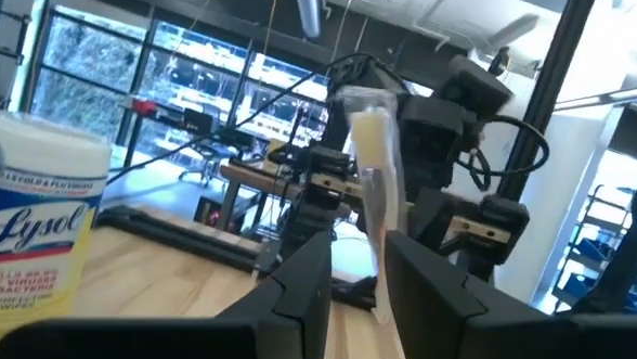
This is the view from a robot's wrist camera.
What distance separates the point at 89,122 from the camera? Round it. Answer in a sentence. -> Its depth is about 16 ft.
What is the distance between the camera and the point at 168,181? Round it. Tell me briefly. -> Around 14 ft.
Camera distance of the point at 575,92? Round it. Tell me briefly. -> Roughly 12 ft.
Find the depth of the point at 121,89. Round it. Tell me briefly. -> About 15 ft from the camera.
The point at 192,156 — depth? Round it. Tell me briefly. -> Roughly 15 ft.
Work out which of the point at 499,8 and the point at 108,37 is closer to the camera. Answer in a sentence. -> Pretty sure it's the point at 499,8.
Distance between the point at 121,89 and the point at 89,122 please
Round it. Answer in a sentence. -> The distance is about 2 ft.
